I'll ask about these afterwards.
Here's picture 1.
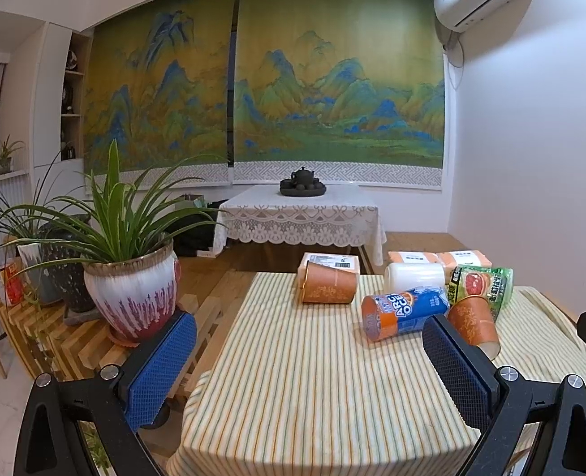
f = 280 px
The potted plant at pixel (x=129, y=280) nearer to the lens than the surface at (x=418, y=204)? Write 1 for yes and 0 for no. 1
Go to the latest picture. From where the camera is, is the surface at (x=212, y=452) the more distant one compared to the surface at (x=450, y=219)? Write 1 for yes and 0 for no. 0
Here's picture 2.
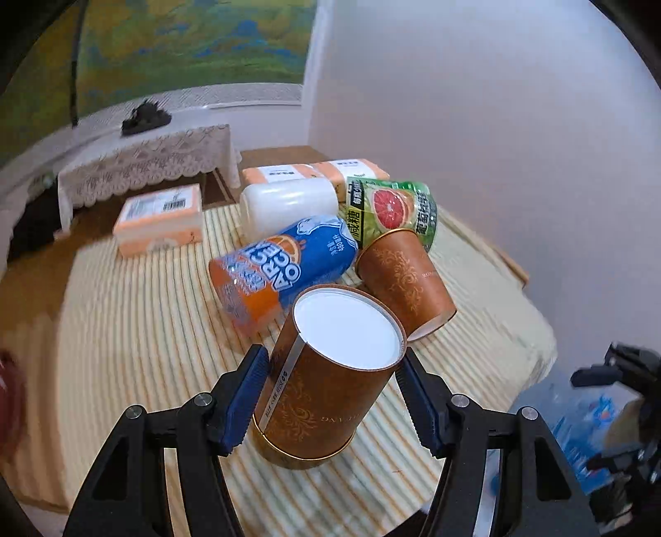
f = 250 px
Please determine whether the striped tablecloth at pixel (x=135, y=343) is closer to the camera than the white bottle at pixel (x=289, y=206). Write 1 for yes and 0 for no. 1
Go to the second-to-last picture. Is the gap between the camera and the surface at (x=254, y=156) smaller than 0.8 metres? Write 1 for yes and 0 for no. 0
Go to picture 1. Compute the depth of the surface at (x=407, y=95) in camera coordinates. Seen from the camera, the surface at (x=407, y=95) lies at a depth of 1.57 metres.
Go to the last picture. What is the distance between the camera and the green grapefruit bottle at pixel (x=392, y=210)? Seen from the camera, the green grapefruit bottle at pixel (x=392, y=210) lies at a depth of 0.25 metres.
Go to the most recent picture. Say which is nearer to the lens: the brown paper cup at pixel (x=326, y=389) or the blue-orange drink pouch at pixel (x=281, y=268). Weighing the brown paper cup at pixel (x=326, y=389) against the blue-orange drink pouch at pixel (x=281, y=268) for camera distance, the nearer is the brown paper cup.
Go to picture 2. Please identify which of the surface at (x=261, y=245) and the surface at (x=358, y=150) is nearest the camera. Looking at the surface at (x=261, y=245) and the surface at (x=358, y=150), the camera sits closer to the surface at (x=261, y=245).
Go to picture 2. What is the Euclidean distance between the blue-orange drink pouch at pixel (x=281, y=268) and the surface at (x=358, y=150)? As the crow flies, the blue-orange drink pouch at pixel (x=281, y=268) to the surface at (x=358, y=150) is 1.31 metres.
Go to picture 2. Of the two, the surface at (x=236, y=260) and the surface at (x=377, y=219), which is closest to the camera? The nearer to the camera, of the surface at (x=236, y=260) and the surface at (x=377, y=219), is the surface at (x=236, y=260).
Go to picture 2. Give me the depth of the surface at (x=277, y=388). The image puts the surface at (x=277, y=388) at a depth of 0.11 metres.
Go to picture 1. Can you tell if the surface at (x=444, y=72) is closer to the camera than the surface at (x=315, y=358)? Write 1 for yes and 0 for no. 0
